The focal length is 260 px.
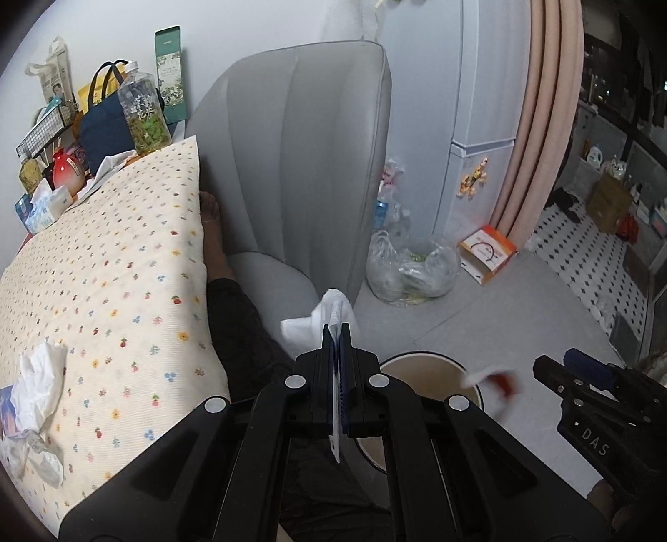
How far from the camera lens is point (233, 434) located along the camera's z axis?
6.3 centimetres

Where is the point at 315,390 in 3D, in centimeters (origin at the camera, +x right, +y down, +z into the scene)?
(-0.6, 4.1, 7.8)

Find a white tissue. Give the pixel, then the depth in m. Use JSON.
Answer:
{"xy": [329, 310], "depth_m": 0.142}

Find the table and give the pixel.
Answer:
(104, 266)

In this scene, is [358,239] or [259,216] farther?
[259,216]

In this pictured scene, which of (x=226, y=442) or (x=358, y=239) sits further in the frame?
(x=358, y=239)

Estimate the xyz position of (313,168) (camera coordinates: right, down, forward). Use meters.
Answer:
(-0.032, -0.157, 0.387)

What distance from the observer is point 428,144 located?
78.9cm

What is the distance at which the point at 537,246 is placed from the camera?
116.6cm

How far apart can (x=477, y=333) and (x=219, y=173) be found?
101.1 cm

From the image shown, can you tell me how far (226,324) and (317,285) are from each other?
0.19 m

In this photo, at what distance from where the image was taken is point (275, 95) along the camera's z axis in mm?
388

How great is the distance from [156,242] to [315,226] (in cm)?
27.0

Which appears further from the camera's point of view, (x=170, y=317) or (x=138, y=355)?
(x=170, y=317)

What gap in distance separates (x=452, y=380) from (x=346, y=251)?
345mm

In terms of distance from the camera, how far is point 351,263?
349mm

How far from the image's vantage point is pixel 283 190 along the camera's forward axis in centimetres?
47.2

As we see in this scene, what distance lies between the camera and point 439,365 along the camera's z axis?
1.443 feet

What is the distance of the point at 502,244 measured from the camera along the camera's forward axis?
1034 millimetres

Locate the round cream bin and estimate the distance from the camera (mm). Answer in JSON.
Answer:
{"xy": [433, 359], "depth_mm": 435}
